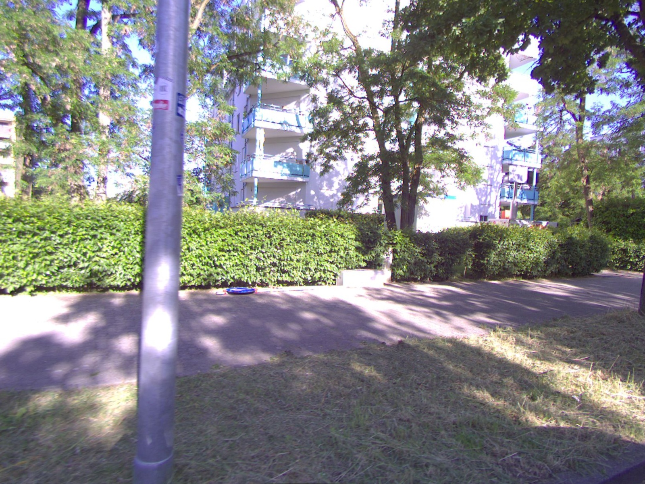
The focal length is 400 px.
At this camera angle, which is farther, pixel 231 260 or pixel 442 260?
pixel 442 260

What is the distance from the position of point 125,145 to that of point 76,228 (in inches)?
218

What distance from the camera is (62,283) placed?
21.9 ft

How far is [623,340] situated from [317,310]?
13.5 ft

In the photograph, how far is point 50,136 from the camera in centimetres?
1047

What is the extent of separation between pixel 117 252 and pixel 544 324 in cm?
692

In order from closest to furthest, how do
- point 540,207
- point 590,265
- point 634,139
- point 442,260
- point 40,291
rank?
point 40,291
point 442,260
point 590,265
point 634,139
point 540,207

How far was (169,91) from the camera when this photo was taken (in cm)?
183

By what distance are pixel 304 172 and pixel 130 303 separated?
62.2 ft

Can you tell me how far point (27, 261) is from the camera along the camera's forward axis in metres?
6.11

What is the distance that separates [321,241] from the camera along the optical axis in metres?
8.67

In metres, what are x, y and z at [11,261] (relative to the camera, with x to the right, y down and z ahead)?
(-4.78, 0.29, 5.88)

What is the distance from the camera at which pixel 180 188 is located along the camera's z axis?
1.93 m

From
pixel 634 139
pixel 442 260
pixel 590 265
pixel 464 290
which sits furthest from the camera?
pixel 634 139

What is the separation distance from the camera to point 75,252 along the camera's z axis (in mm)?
6317

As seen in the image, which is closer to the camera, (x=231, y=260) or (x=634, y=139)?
(x=231, y=260)

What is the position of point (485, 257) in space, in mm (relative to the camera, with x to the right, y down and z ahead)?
(4582, 437, 11429)

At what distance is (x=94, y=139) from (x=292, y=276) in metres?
7.69

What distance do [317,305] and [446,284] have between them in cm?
446

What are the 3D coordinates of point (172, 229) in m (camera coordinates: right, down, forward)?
(-0.73, -0.06, 1.89)

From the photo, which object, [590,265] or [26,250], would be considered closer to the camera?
[26,250]

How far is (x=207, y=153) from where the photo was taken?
493 inches

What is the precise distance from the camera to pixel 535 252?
1236 centimetres
